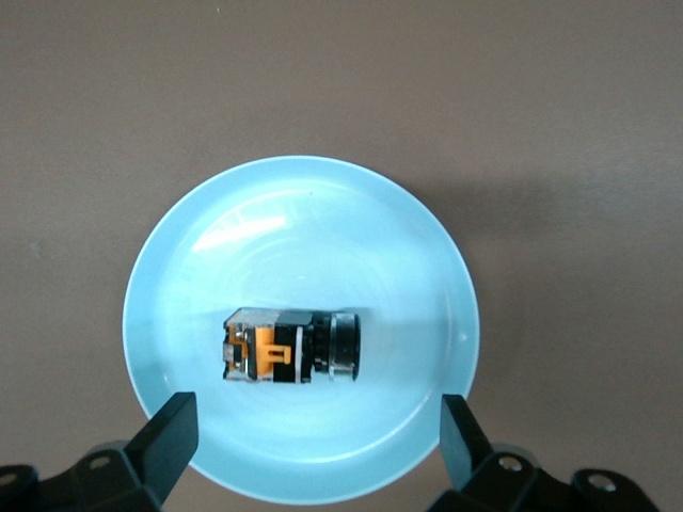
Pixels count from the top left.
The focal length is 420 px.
the light blue plate seen at [283, 232] distance along gripper axis = 0.063 m
the light blue plate seen at [283, 232] lateral side = Left
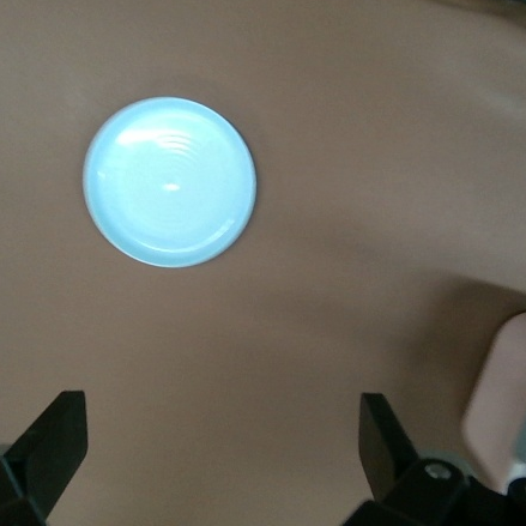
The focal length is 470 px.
the light blue plate seen at [169, 175] distance along gripper axis = 0.367 m
the light blue plate seen at [169, 175] lateral side = Left
